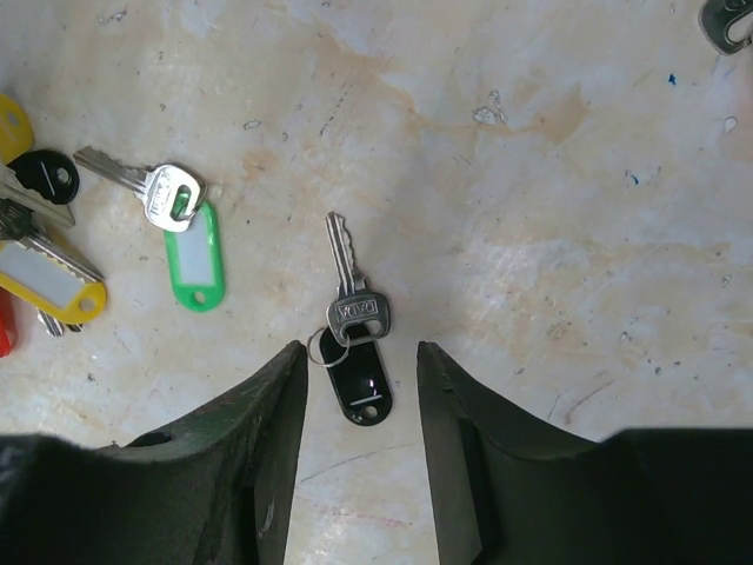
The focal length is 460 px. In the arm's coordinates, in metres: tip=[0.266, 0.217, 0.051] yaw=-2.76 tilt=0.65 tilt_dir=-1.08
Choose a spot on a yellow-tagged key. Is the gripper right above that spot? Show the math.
Yellow-tagged key: at (21, 130)
Spot straight below the gripper: (373, 316)
Gap right in the image: about -0.135 m
Gap up in the image: about 0.071 m
Image right, in the arm's axes = (cos(yaw), sin(yaw)) = (cos(-2.76), sin(-2.76)) = (-0.928, -0.372)
Image up, in the arm's axes = (-sin(yaw), cos(yaw)) = (0.372, -0.928)
Move = gap right * image right + gap up * image up = -0.135 * (-0.928, -0.372) + 0.071 * (0.372, -0.928) = (0.152, -0.016) m
New position = tip + move = (0.266, 0.217) + (0.152, -0.016) = (0.418, 0.201) m
Length of the move = sqrt(0.152^2 + (-0.016)^2) = 0.153 m
Lined up (within 0.02 m)? 0.153 >= 0.02, so no
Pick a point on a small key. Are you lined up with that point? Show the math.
Small key: at (158, 185)
Spot straight below the gripper: (373, 316)
Gap right in the image: about -0.084 m
Gap up in the image: about 0.051 m
Image right, in the arm's axes = (cos(yaw), sin(yaw)) = (cos(-2.76), sin(-2.76)) = (-0.928, -0.372)
Image up, in the arm's axes = (-sin(yaw), cos(yaw)) = (0.372, -0.928)
Move = gap right * image right + gap up * image up = -0.084 * (-0.928, -0.372) + 0.051 * (0.372, -0.928) = (0.097, -0.016) m
New position = tip + move = (0.266, 0.217) + (0.097, -0.016) = (0.363, 0.201) m
Length of the move = sqrt(0.097^2 + (-0.016)^2) = 0.098 m
Lined up (within 0.02 m)? 0.098 >= 0.02, so no
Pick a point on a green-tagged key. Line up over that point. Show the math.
Green-tagged key: at (194, 253)
Spot straight below the gripper: (373, 316)
Gap right in the image: about -0.072 m
Gap up in the image: about 0.024 m
Image right, in the arm's axes = (cos(yaw), sin(yaw)) = (cos(-2.76), sin(-2.76)) = (-0.928, -0.372)
Image up, in the arm's axes = (-sin(yaw), cos(yaw)) = (0.372, -0.928)
Move = gap right * image right + gap up * image up = -0.072 * (-0.928, -0.372) + 0.024 * (0.372, -0.928) = (0.076, 0.005) m
New position = tip + move = (0.266, 0.217) + (0.076, 0.005) = (0.342, 0.222) m
Length of the move = sqrt(0.076^2 + 0.005^2) = 0.076 m
Lined up before moving (within 0.02 m)? 0.076 >= 0.02, so no
